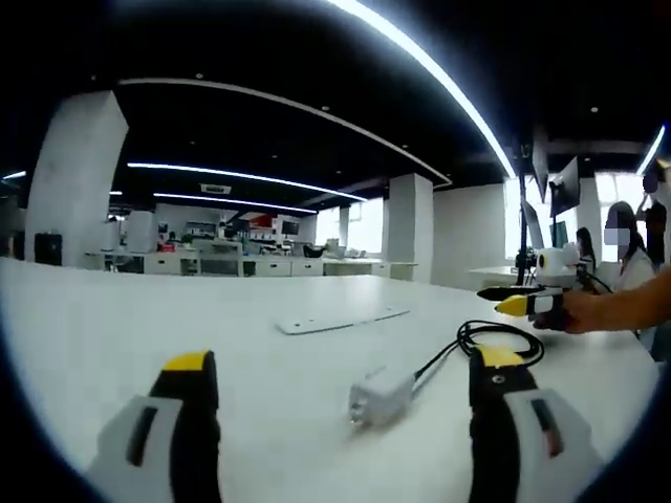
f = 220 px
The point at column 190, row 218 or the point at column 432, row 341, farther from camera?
point at column 190, row 218
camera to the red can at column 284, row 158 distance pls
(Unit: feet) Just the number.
No red can in this image
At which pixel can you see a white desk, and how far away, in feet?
column 157, row 325, 0.8 ft
